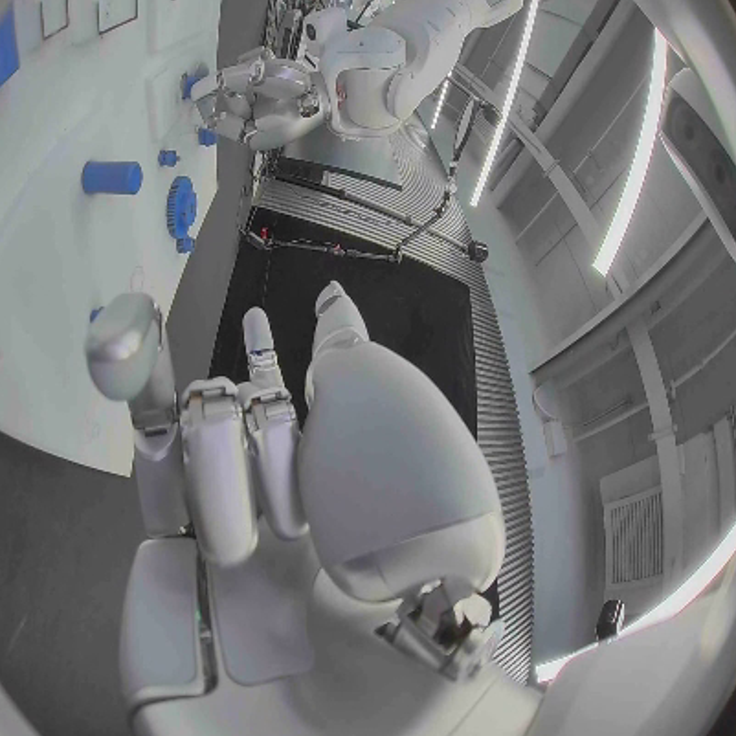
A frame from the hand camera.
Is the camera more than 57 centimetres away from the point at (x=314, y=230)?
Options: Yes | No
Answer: Yes
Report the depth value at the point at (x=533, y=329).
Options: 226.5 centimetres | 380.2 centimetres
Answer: 226.5 centimetres
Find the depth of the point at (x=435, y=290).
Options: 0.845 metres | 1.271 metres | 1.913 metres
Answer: 1.271 metres
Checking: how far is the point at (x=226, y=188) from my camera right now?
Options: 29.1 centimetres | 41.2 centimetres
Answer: 41.2 centimetres
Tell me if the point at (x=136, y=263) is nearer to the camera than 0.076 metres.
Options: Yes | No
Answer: No
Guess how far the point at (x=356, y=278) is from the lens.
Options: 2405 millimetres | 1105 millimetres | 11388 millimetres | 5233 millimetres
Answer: 1105 millimetres
